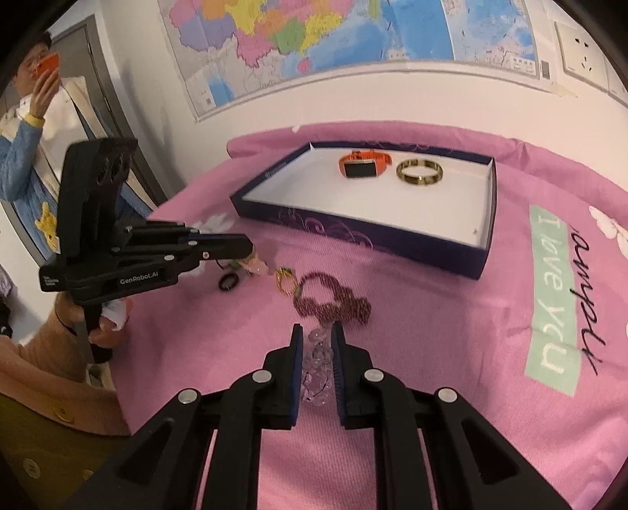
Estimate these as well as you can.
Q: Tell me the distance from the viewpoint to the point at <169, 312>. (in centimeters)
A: roughly 21.9 centimeters
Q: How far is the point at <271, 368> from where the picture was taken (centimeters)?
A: roughly 8.6 centimeters
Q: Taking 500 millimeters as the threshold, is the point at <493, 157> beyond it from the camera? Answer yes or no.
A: no
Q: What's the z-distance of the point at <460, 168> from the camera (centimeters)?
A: roughly 25.2 centimeters
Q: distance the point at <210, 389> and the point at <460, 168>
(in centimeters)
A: roughly 36.2 centimeters
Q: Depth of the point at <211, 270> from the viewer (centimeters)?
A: roughly 24.9 centimeters
